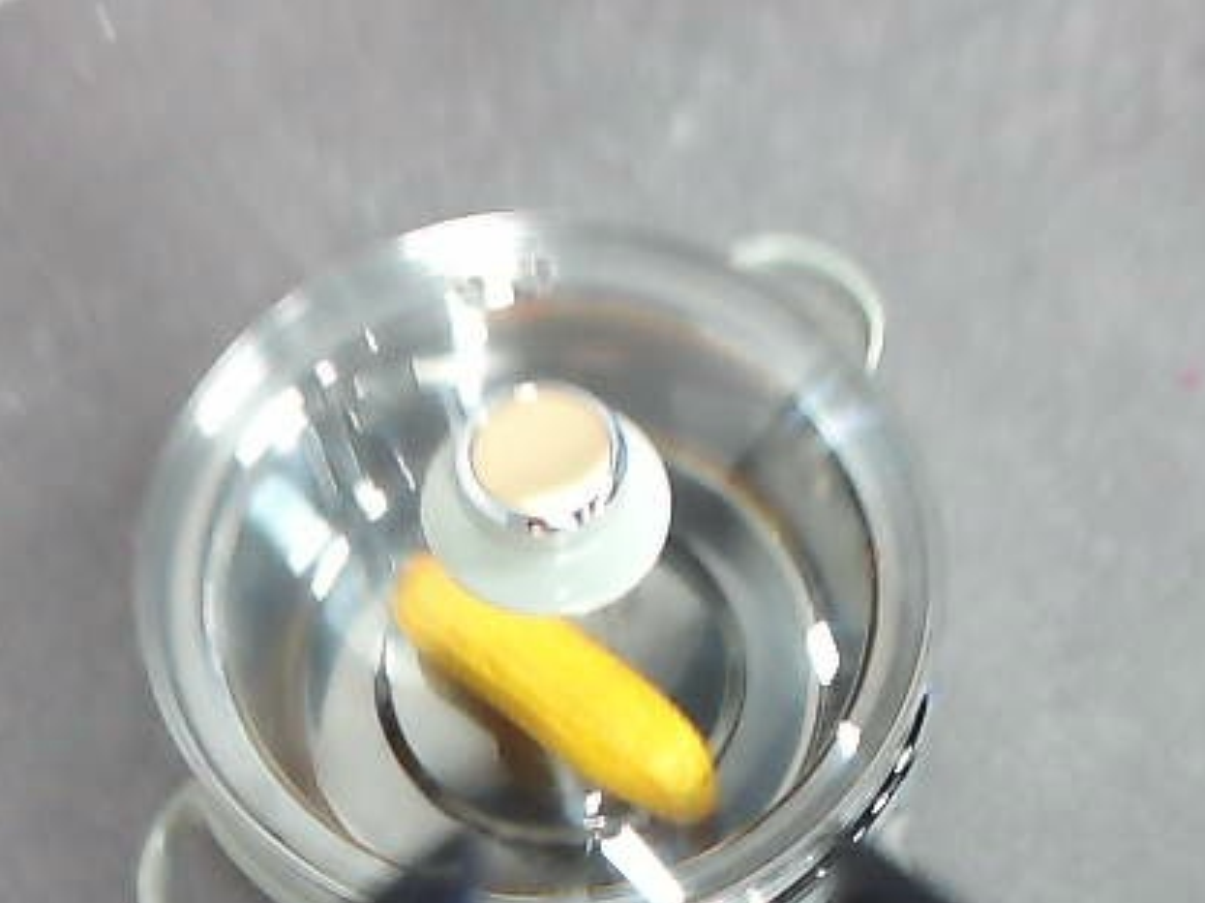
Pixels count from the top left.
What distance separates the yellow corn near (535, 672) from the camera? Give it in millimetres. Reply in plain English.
The yellow corn near (535, 672) appears at a camera distance of 427 millimetres.
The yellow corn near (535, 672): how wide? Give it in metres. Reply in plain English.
The span of the yellow corn near (535, 672) from edge to edge is 0.039 metres.
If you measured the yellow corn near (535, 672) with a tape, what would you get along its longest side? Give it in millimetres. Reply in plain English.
In real life, the yellow corn near (535, 672) is about 130 millimetres long.
